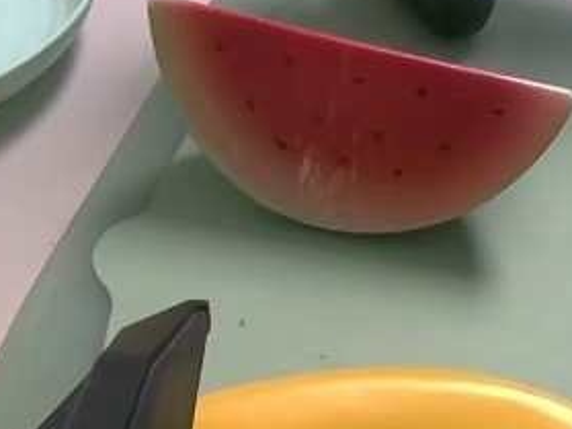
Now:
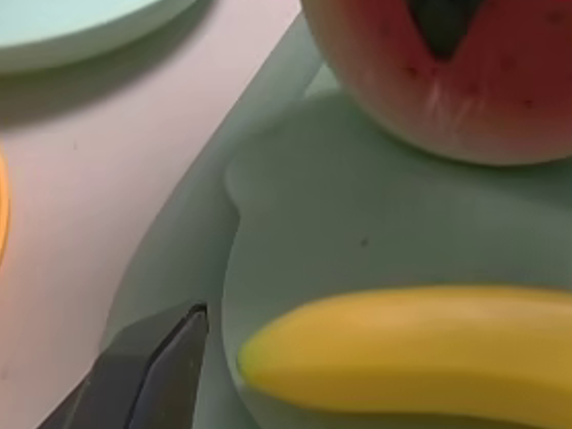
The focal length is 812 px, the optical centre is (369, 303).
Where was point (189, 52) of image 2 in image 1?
[44, 120]
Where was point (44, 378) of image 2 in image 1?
out of view
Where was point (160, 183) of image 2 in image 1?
[22, 268]
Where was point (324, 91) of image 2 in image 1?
[192, 159]
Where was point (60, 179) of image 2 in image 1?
out of view
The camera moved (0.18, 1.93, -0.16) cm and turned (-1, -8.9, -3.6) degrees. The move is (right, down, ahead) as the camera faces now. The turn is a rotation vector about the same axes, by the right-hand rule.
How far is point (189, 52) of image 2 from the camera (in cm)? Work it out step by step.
Same point in image 1: (44, 120)
Lens distortion: small
Corrected for the turn = (44, 120) rotated by (1, 8.9, 3.6) degrees = (194, 99)
Disparity in y = 99 - 52 = 47 px
Pixels from centre = 99 - 303 = -204 px
Depth = (focal length * move down - pixels from centre * move ahead) / disparity = (812 * 1.93 - (-204) * (-0.16)) / 47 = (1567.16 - 32.64) / 47 = 1534.52 / 47 = 32.6 cm
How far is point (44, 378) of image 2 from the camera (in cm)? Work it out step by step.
Same point in image 1: out of view, so can't triangulate
Depth ≈ 22.9 cm
